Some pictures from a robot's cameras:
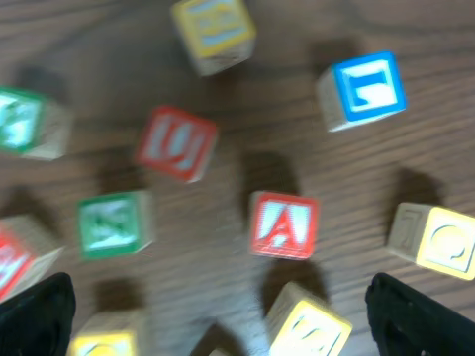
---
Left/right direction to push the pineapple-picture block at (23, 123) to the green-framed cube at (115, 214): right.
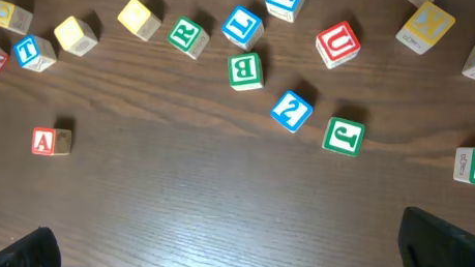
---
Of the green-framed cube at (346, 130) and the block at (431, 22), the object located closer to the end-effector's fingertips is the green-framed cube.
